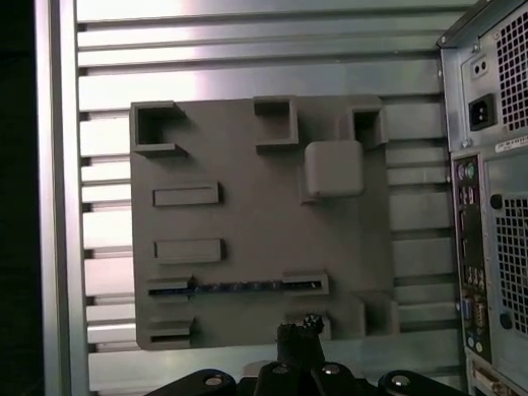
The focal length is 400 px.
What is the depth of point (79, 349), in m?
0.338
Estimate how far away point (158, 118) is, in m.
0.336
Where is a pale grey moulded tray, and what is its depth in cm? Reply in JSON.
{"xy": [255, 221], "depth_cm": 33.9}
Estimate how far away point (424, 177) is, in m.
0.352
